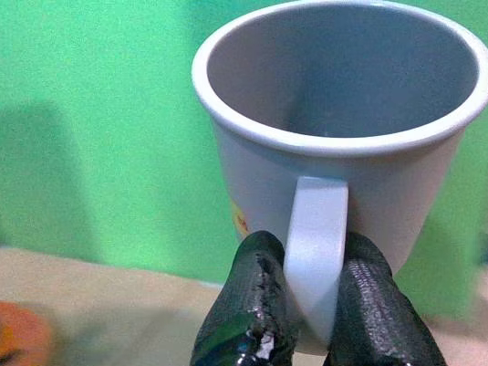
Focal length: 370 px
Please tell me how long the handle seen at (x=314, y=246) is. Answer in m.
about 0.031 m
Determine the physical width of the handle seen at (x=314, y=246). Answer in m.
about 0.012 m
Need depth of the handle seen at (x=314, y=246) from the camera. Answer in m.
about 0.075 m
